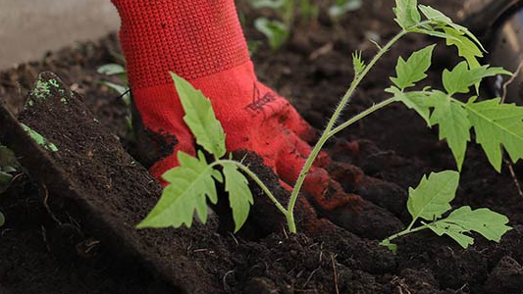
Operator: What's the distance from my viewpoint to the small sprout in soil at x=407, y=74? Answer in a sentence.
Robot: The depth of the small sprout in soil at x=407, y=74 is 27.6 inches.
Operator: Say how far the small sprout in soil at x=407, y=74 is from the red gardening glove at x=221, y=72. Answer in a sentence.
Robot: A string stretched from the small sprout in soil at x=407, y=74 to the red gardening glove at x=221, y=72 would measure 5.5 inches.
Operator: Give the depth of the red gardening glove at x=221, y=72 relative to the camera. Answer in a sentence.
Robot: The estimated depth of the red gardening glove at x=221, y=72 from the camera is 31.3 inches.
